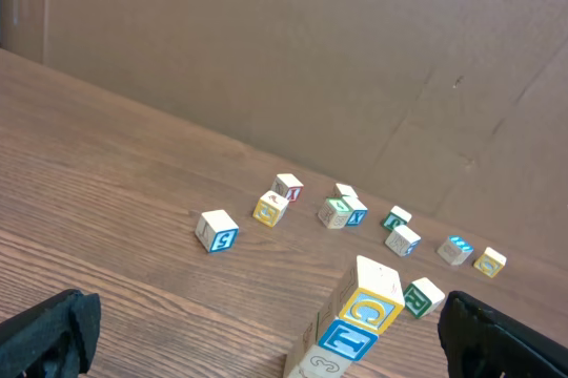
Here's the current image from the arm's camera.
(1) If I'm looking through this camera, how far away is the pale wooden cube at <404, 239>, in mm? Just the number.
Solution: 471
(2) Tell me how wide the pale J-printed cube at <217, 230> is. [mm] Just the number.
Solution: 47
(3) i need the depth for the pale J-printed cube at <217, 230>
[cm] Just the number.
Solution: 33.8
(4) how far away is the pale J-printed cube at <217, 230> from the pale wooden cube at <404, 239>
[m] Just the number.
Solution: 0.279
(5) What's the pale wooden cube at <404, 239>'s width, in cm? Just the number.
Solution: 3.8
